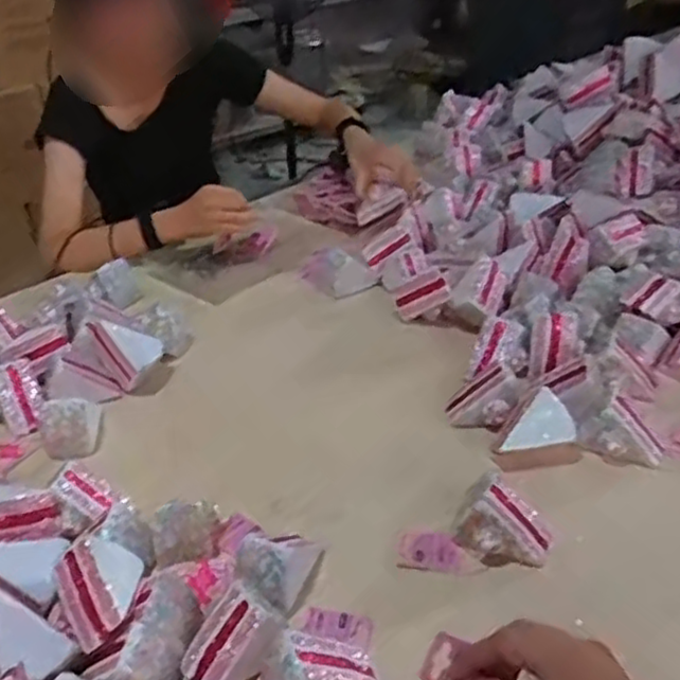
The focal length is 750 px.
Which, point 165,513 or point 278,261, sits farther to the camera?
point 278,261

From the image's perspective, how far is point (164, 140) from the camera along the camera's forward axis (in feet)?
4.765

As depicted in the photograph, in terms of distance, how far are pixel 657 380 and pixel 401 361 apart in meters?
0.369

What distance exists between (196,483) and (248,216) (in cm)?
51.0

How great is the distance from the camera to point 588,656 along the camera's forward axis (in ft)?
1.509

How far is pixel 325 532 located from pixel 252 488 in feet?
0.325

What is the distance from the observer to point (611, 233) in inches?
42.94

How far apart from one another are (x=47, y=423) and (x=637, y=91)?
1.214 meters

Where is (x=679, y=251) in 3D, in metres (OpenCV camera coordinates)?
(0.507, -0.131, 1.164)

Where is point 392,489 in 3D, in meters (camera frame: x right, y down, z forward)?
(0.057, 0.165, 0.822)

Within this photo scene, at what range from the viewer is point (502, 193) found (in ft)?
4.201

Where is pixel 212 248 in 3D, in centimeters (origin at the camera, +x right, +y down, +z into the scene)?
(-21.3, -15.2, 125.4)

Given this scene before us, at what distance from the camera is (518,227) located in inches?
45.06

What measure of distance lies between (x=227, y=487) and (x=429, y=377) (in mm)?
397

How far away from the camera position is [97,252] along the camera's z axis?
122.5 centimetres

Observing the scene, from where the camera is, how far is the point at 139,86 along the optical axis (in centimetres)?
137.4

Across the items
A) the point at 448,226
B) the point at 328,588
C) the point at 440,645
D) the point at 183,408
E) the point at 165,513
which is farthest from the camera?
the point at 448,226

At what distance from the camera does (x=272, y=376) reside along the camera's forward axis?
852mm

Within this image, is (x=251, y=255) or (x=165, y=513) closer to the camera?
(x=165, y=513)

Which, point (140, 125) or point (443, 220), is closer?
point (443, 220)

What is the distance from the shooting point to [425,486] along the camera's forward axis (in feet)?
2.689

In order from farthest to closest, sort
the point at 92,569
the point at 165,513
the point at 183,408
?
the point at 183,408 > the point at 165,513 > the point at 92,569

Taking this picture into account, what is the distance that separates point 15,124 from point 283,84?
109.3 cm
